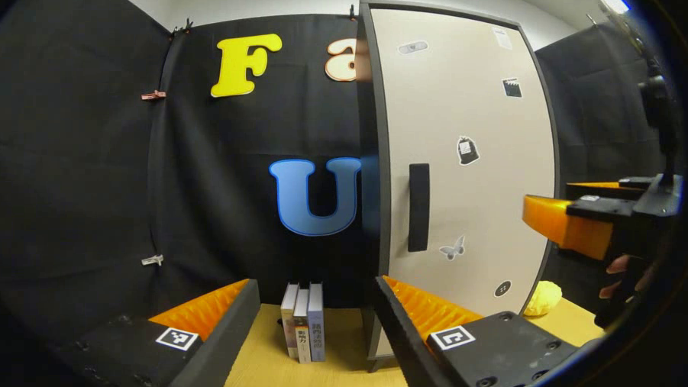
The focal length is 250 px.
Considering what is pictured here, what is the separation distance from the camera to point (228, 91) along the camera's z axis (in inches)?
28.54

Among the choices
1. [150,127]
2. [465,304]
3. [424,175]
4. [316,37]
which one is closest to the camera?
[424,175]

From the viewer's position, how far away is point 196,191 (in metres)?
0.73

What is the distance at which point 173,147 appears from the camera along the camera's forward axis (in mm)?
706

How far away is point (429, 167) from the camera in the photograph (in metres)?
0.34

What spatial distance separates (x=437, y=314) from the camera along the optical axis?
0.10 metres

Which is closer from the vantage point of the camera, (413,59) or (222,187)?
(413,59)

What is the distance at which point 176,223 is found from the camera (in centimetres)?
72.9

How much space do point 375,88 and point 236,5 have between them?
99.1cm

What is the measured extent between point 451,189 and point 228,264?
2.560 ft

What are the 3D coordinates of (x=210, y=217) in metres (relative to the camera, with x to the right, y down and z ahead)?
(-0.453, 0.104, 0.746)

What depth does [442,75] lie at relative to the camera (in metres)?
0.32

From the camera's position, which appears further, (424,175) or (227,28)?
(227,28)

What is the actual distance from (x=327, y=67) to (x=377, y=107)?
22.82 inches

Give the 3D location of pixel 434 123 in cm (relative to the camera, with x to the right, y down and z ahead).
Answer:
(13.6, -11.3, 33.0)

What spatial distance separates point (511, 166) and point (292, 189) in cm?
62.1

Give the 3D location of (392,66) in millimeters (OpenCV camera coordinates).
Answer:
(81, -219, 323)

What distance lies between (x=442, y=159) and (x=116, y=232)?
2.864ft

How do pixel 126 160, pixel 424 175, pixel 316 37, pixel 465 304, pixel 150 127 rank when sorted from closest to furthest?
pixel 424 175, pixel 465 304, pixel 126 160, pixel 150 127, pixel 316 37

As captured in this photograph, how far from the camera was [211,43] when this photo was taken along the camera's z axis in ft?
2.27

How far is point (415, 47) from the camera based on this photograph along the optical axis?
1.048 feet

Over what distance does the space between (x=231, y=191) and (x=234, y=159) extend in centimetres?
12.1
